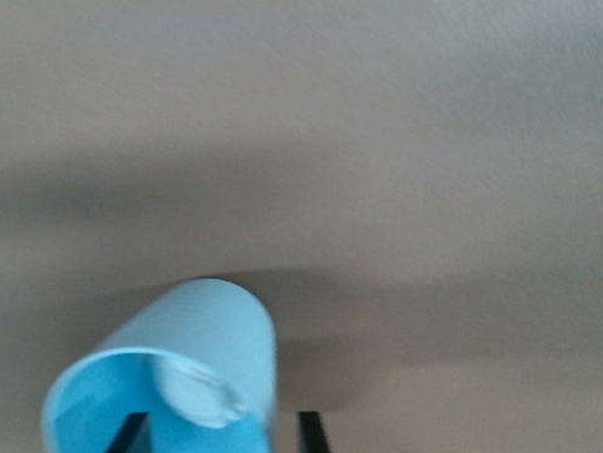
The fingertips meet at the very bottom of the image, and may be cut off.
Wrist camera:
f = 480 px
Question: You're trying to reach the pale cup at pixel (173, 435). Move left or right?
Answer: Left, as far as I can tell.

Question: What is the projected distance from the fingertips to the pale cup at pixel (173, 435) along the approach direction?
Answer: 0.023 metres forward.

